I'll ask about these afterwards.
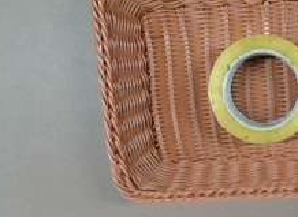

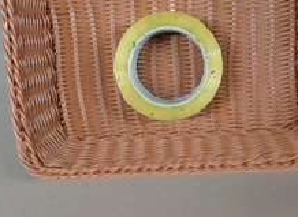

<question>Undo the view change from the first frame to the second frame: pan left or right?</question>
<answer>left</answer>
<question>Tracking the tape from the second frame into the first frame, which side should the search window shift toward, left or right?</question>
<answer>right</answer>
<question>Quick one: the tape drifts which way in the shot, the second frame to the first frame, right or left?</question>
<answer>right</answer>
